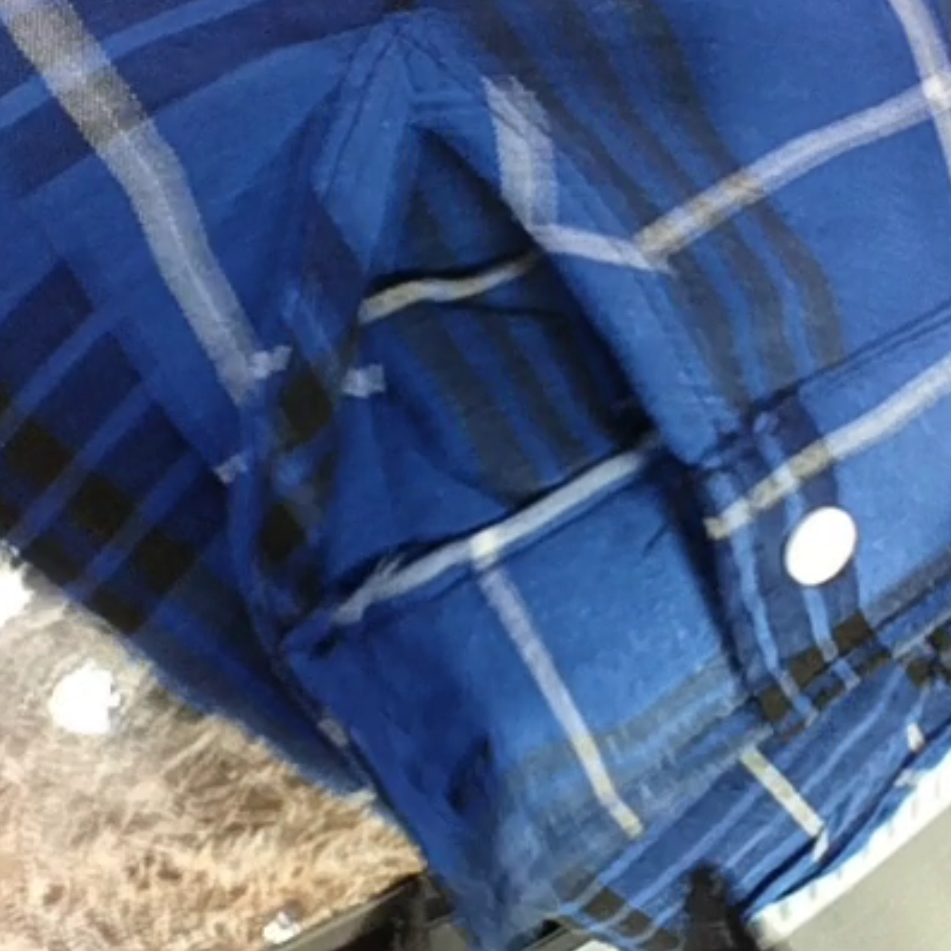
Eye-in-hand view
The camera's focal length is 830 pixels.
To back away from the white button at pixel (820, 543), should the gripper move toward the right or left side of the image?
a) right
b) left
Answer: b) left
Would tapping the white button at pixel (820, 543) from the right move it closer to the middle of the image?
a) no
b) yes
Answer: b) yes
